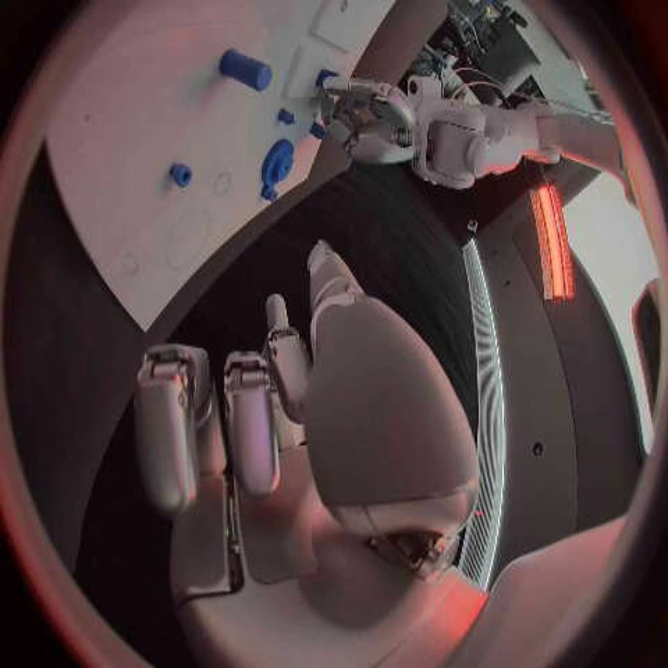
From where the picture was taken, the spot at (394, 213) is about 1.51 m away.
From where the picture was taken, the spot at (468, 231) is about 2.41 m away.
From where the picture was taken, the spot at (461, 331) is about 1.50 m away.
